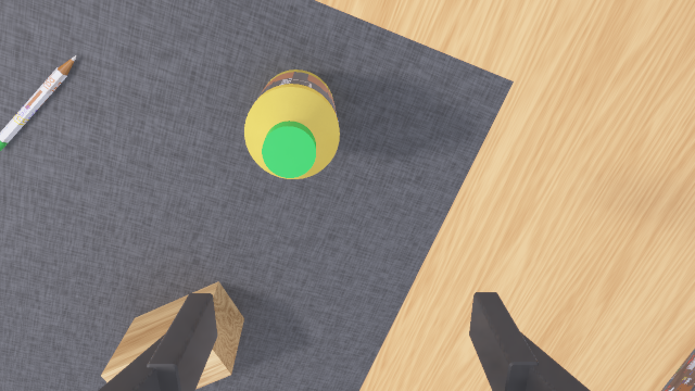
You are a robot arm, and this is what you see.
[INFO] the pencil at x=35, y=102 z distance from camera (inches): 13.2
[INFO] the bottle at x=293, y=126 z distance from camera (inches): 9.4
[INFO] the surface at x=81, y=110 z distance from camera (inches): 13.7
